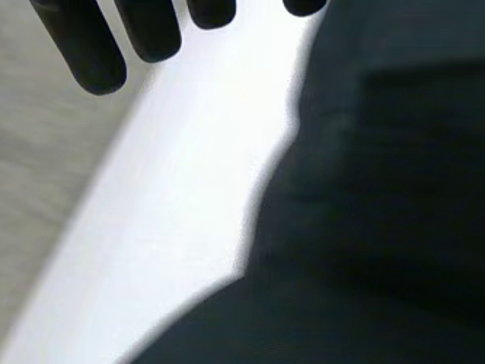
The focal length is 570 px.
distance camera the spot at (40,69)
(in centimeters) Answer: 63.1 centimeters
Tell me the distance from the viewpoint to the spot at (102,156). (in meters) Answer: 0.659 meters
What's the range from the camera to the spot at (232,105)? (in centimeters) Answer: 43.2 centimeters
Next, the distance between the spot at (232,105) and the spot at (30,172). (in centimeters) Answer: 28.3 centimeters
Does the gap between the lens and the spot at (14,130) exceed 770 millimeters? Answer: no
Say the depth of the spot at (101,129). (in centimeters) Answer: 66.2 centimeters
